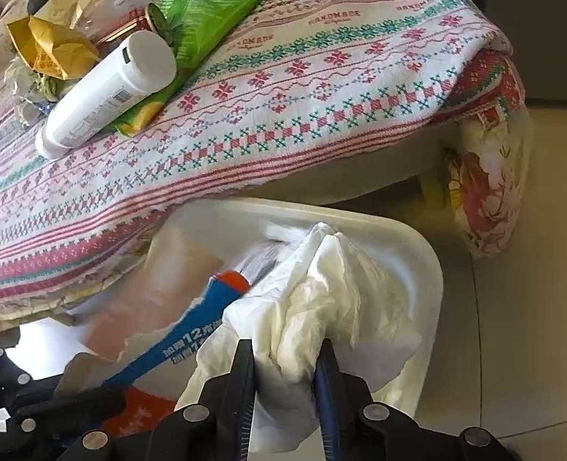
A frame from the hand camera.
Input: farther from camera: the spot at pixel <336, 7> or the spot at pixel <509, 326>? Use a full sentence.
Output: Between the spot at pixel <336, 7> and the spot at pixel <509, 326>, the greater distance from the camera belongs to the spot at pixel <509, 326>.
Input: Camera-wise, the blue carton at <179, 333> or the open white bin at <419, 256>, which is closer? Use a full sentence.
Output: In the depth comparison of the blue carton at <179, 333> and the open white bin at <419, 256>, the closer one is the blue carton.
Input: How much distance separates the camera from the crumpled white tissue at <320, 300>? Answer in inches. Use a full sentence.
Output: The distance between the camera and the crumpled white tissue at <320, 300> comes out to 4.3 inches.
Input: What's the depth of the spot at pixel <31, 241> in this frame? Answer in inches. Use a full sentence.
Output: The z-distance from the camera to the spot at pixel <31, 241> is 10.1 inches.
